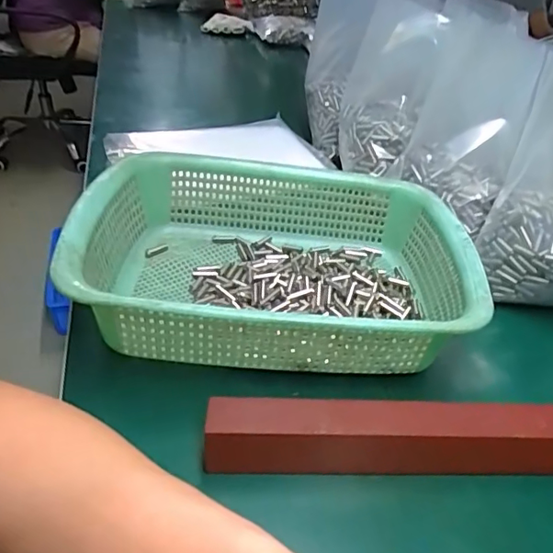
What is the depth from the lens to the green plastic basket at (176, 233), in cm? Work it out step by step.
Edge pixels: (55, 246), (490, 288)
Real size across the view ≈ 35.4 cm
Size in pixels = √((490 − 55)² + (288 − 246)²) = 437 px
Focal length ≈ 520 px
Distance from the camera = focal length × real size / size in pixels = 520 × 35.4 / 437 = 42.1 cm
